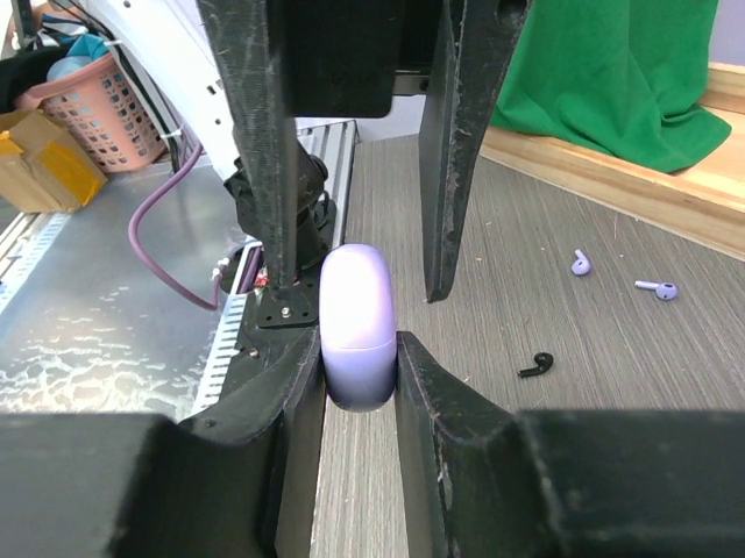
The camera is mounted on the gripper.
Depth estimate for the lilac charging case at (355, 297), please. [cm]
12.0

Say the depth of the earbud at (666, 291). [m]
0.394

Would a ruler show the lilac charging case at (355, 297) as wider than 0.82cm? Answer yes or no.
yes

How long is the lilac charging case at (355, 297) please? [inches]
1.8

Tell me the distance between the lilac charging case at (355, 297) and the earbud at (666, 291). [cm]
38.0

